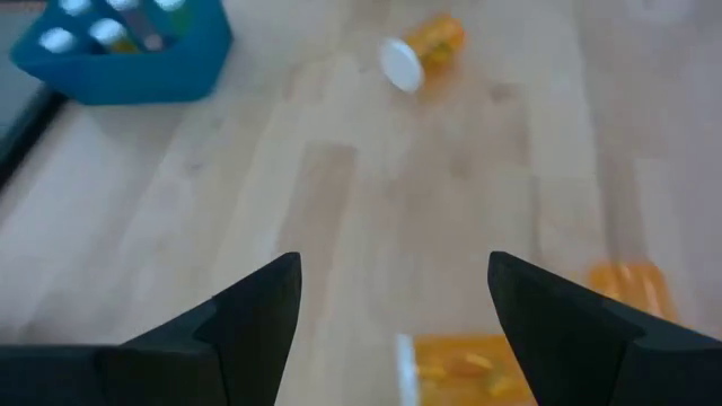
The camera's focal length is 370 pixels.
* **vertical error from the gripper axis to the blue bin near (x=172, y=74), wrist view (metres):** up by 0.055
* **Up/down to aim the gripper at the small bottle near (x=417, y=55) (camera frame):** up
* **side shift to align with the blue bin (metres):** left by 0.192
* **gripper advance to level with the small bottle near (x=417, y=55) (metres):** 0.236
* **the small bottle near (x=417, y=55) L-R distance from jaws (metres):** right by 0.035
